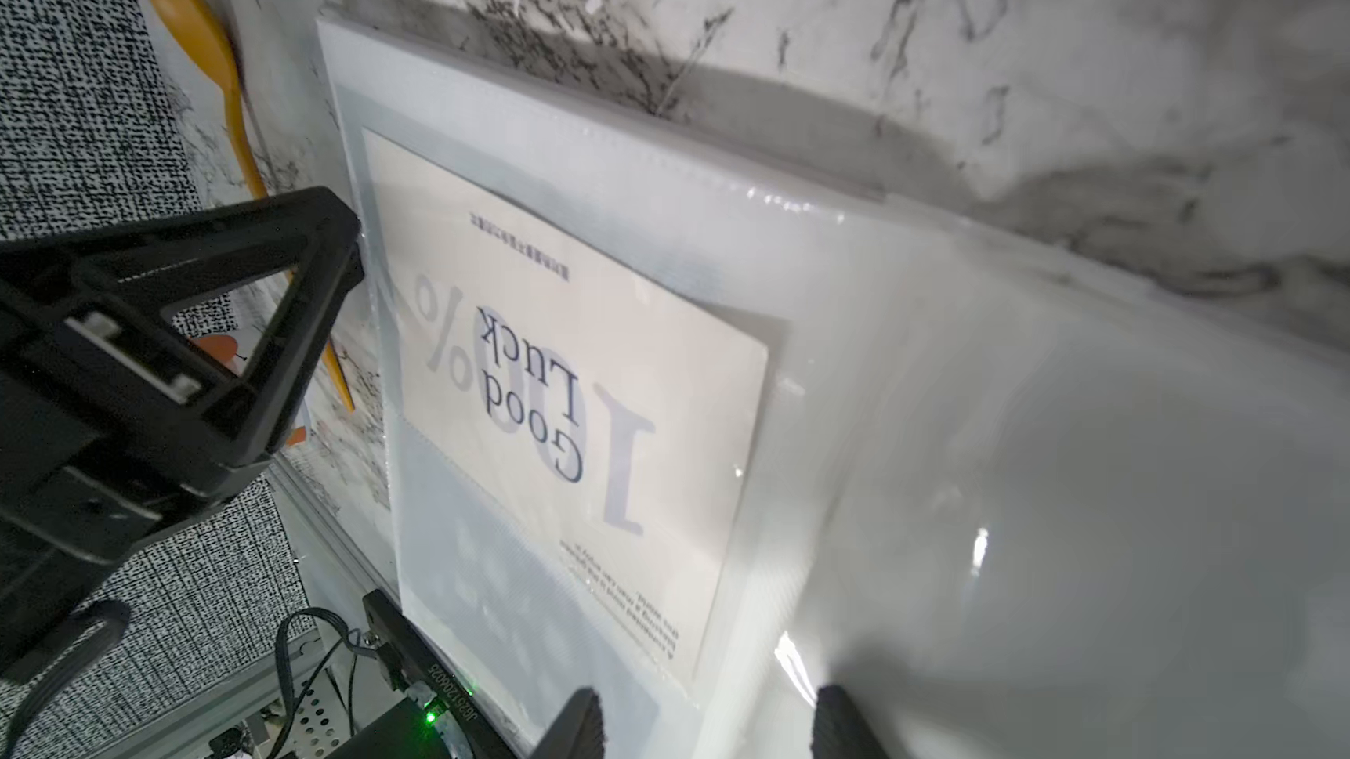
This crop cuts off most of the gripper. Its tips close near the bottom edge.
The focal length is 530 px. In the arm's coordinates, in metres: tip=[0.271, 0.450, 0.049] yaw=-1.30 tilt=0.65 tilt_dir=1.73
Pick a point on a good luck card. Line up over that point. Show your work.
Good luck card: at (563, 394)
Going straight down, the gripper lands at: (779, 645)
Offset right in the image ≈ -0.059 m
Offset up in the image ≈ 0.042 m
Image right, in the arm's axes = (cos(yaw), sin(yaw)) = (cos(-1.30), sin(-1.30)) = (0.267, -0.964)
Image up, in the arm's axes = (-sin(yaw), cos(yaw)) = (0.964, 0.267)
Move = offset right · image right + offset up · image up = -0.059 · (0.267, -0.964) + 0.042 · (0.964, 0.267) = (0.025, 0.068) m
Target = tip + move = (0.271, 0.450) + (0.025, 0.068) = (0.296, 0.518) m
Length of the move = √(0.025² + 0.068²) = 0.072 m
Already lined up (within 0.02 m)? 0.072 ≥ 0.02, so no
